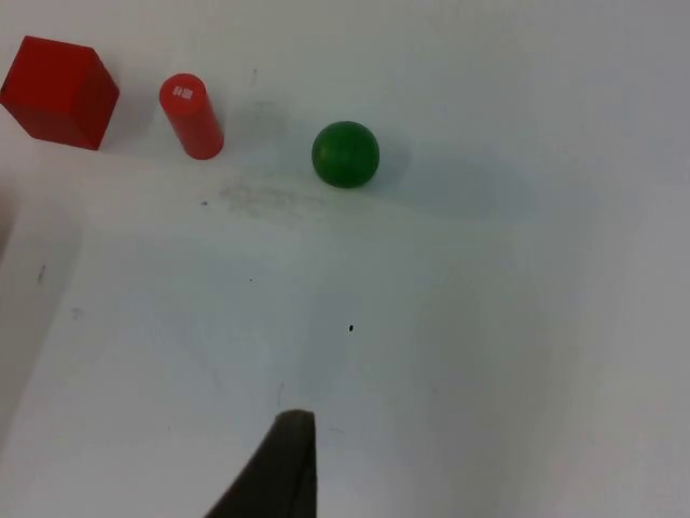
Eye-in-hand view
**Question:** Copying the photo's arrangement of the cylinder at x=185, y=101 and the block at x=58, y=91 onto a shelf, which side would the block at x=58, y=91 occupy, left or right?
**Answer:** left

**Question:** After the block at x=58, y=91 and the cylinder at x=185, y=101 trade places, the block at x=58, y=91 ends up on which side of where it started in the image, left or right?
**Answer:** right

